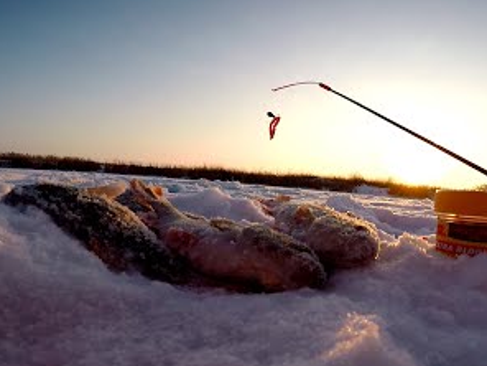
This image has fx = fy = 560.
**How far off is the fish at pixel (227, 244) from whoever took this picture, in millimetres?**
485 mm

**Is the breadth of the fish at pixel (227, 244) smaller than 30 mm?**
no

